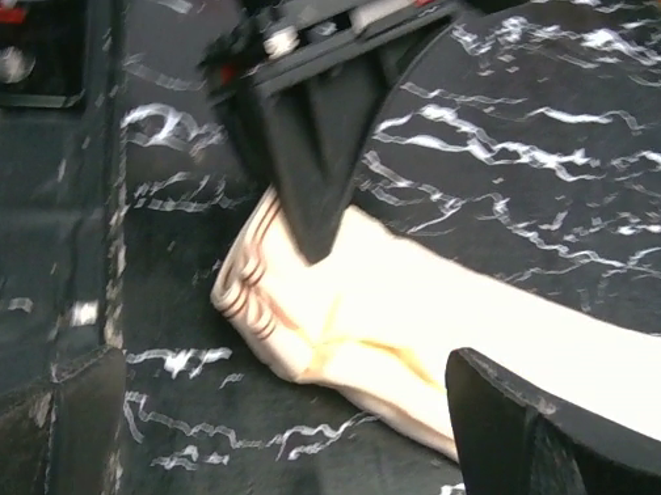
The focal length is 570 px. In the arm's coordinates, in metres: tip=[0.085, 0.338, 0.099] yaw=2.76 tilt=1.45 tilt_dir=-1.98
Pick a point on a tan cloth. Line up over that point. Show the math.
Tan cloth: at (356, 321)
Spot straight below the gripper: (248, 456)
Offset right in the image ≈ 0.041 m
Offset up in the image ≈ 0.054 m
Image right, in the arm's axes = (cos(yaw), sin(yaw)) = (cos(2.76), sin(2.76)) = (-0.928, 0.372)
Image up, in the arm's axes = (-sin(yaw), cos(yaw)) = (-0.372, -0.928)
Move = offset right × image right + offset up × image up = 0.041 × (-0.928, 0.372) + 0.054 × (-0.372, -0.928) = (-0.058, -0.035) m
Goal = tip + move = (0.085, 0.338) + (-0.058, -0.035) = (0.027, 0.303) m
Length of the move = √((-0.058)² + (-0.035)²) = 0.068 m
Lined up before the move (within 0.02 m)? 0.068 ≥ 0.02, so no
